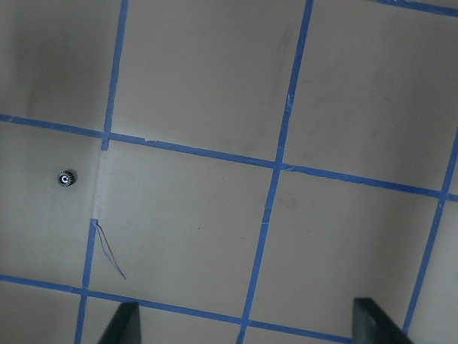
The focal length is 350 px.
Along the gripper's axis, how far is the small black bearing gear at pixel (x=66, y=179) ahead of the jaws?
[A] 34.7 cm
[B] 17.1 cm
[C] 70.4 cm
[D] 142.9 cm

[A]

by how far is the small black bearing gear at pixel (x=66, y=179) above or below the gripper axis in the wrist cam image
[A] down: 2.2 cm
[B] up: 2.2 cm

[B]

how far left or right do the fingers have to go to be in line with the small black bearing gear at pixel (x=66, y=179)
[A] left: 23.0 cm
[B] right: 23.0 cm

[A]

